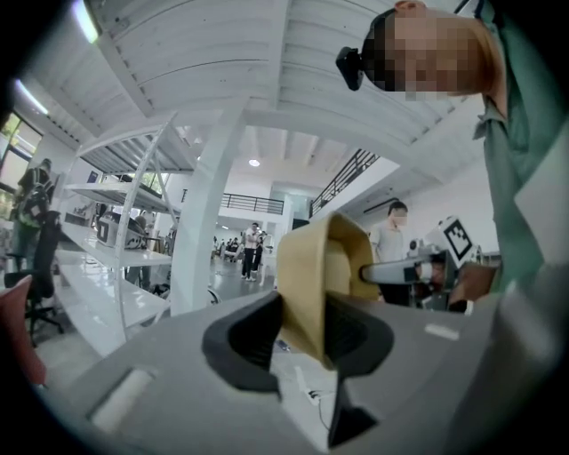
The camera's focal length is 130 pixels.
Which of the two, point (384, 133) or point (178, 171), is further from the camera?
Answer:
point (384, 133)
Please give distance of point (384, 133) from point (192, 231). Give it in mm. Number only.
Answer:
2406
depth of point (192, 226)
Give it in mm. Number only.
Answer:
879
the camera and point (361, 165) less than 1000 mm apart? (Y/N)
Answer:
N.
